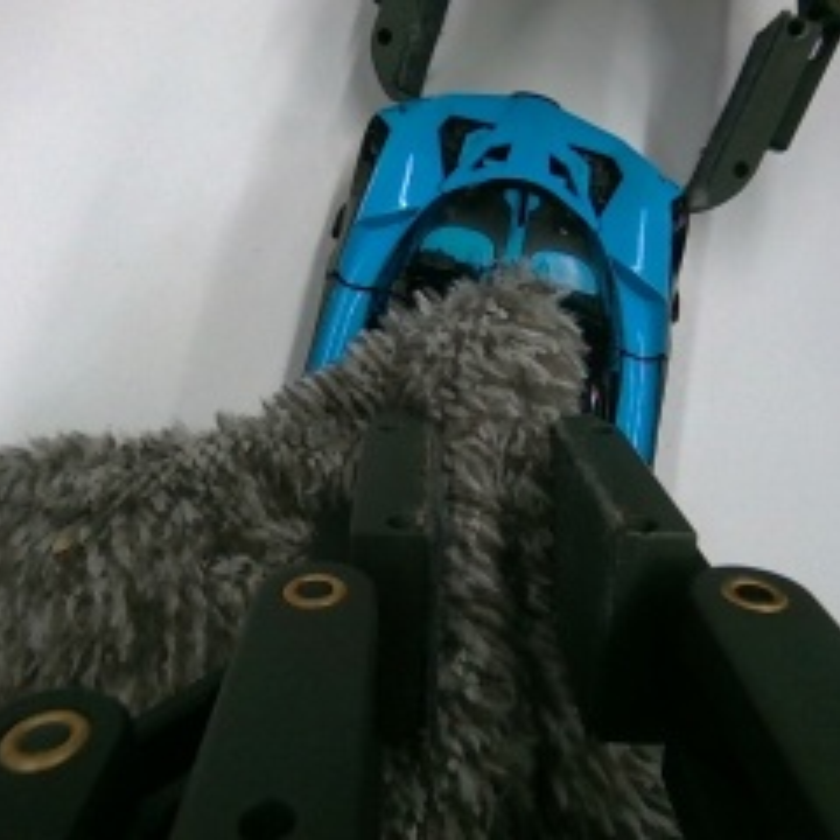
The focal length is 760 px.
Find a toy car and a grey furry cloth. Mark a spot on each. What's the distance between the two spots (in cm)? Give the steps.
Toy car: pixel (495, 183), depth ~ 15.0 cm
Grey furry cloth: pixel (61, 568), depth ~ 10.6 cm
Difference in the image plane ~ 9.4 cm
Depth difference = 15.0 - 10.6 = 4.4 cm
Distance = sqrt(difference in the image plane**2 + depth difference**2) = sqrt(9.4**2 + 4.4**2) = 10.4 cm
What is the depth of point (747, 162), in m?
0.152
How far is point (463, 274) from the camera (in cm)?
14.8
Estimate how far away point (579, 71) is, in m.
0.191
